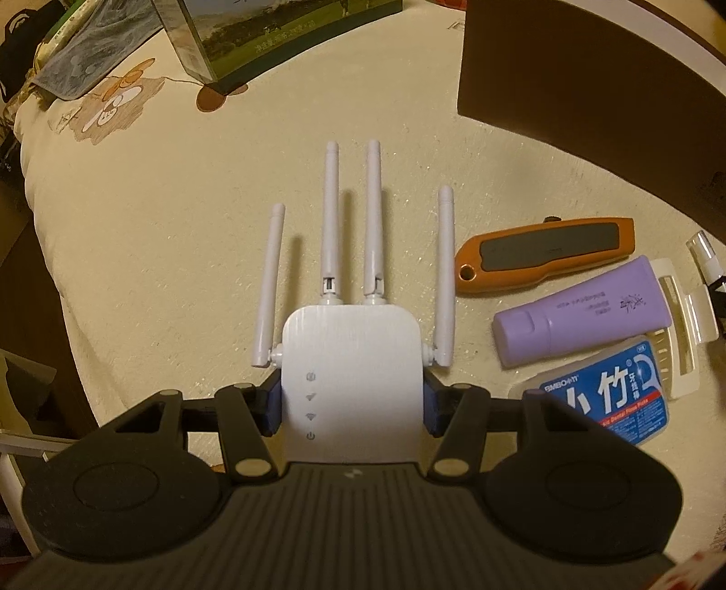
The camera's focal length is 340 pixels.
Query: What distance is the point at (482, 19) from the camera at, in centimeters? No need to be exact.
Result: approximately 15 cm
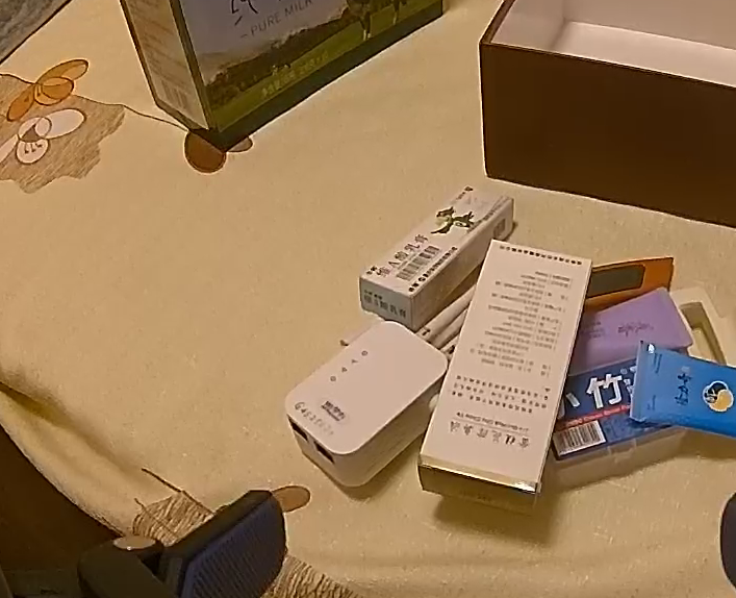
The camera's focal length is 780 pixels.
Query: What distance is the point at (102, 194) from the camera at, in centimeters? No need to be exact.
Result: approximately 64 cm
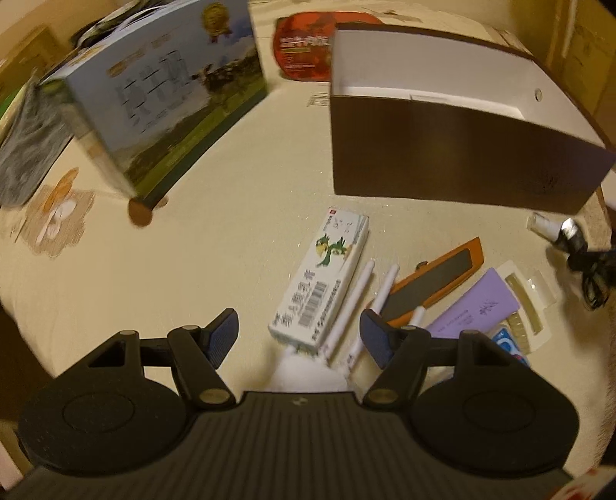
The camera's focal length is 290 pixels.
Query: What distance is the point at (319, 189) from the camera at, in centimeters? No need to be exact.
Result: approximately 31 cm
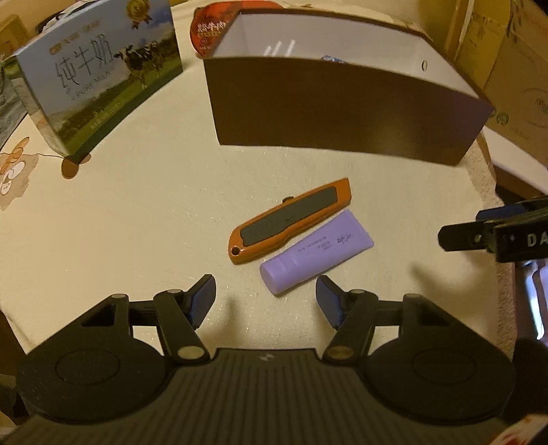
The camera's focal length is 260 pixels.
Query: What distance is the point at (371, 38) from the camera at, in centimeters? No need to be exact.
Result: approximately 35 cm
